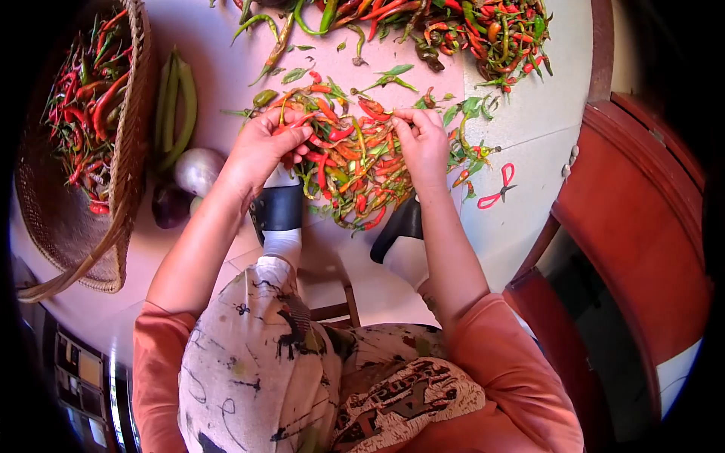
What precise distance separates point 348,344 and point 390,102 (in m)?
0.412

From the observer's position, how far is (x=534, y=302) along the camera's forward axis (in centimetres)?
147.9

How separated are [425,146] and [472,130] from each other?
0.231 m

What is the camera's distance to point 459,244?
0.301 metres

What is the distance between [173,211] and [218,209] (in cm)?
18.6

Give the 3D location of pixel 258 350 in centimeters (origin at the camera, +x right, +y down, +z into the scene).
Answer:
(-8.0, 9.4, 14.2)

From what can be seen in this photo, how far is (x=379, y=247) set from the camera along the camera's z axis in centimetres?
55.8

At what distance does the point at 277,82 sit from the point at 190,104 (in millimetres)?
133

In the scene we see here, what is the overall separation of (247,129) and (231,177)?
0.058m

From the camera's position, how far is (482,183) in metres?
0.565

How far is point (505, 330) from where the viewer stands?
0.703 ft

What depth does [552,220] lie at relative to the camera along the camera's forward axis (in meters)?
0.971

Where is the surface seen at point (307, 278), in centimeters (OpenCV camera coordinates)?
(-18.4, 17.0, 70.4)

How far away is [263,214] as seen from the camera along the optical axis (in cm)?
35.5

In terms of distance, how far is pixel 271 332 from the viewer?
16.7 cm

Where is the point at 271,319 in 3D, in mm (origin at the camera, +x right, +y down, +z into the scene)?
(-85, 86, 185)

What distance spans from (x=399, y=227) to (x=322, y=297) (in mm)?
371

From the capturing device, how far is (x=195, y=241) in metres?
0.194
